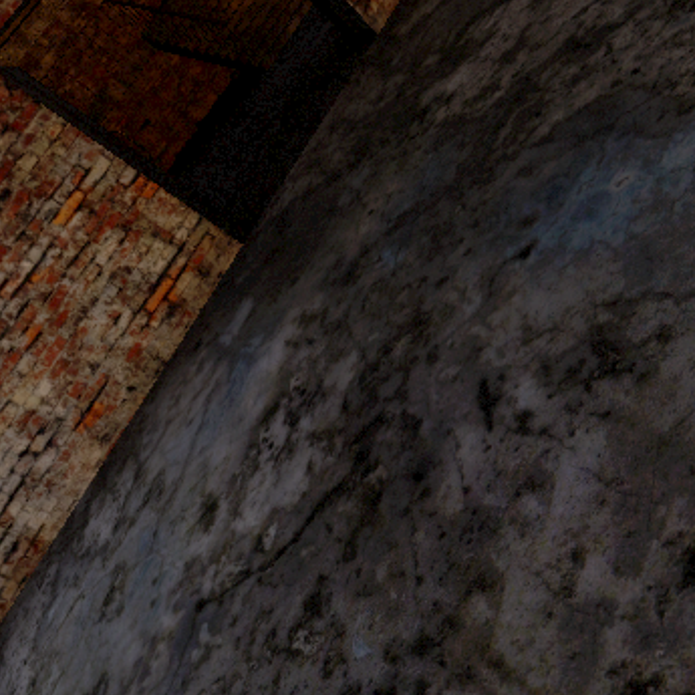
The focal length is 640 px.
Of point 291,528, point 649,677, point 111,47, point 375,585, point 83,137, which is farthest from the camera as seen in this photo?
point 111,47

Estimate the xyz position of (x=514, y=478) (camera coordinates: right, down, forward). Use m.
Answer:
(0.47, 0.36, 1.76)

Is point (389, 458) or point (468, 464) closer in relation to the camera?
point (468, 464)

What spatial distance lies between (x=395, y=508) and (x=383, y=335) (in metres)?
0.88

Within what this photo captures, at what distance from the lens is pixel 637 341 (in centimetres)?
166

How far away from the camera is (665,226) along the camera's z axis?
1.79 meters

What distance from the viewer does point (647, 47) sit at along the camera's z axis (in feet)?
7.65

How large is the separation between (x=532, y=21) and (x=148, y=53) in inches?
414

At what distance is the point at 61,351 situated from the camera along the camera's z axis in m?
4.99

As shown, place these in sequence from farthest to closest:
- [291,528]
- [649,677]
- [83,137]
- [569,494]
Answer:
[83,137] > [291,528] > [569,494] > [649,677]

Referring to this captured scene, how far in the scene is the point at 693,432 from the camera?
140 centimetres

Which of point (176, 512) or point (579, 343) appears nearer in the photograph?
point (579, 343)

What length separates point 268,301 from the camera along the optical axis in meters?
4.21

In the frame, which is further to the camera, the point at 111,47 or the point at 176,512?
the point at 111,47

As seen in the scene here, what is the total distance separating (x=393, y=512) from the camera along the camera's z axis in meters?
2.10

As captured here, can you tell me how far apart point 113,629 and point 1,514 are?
2.05 metres

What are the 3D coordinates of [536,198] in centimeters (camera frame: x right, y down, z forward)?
(73, -58, 239)

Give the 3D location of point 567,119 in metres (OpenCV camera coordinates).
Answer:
(0.90, -0.93, 2.52)

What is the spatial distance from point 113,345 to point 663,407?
4.44 meters

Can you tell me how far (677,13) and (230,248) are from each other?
390 centimetres

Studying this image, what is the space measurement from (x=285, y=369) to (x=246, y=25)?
32.0ft

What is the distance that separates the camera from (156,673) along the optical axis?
2.78 m

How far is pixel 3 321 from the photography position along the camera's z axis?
480 cm
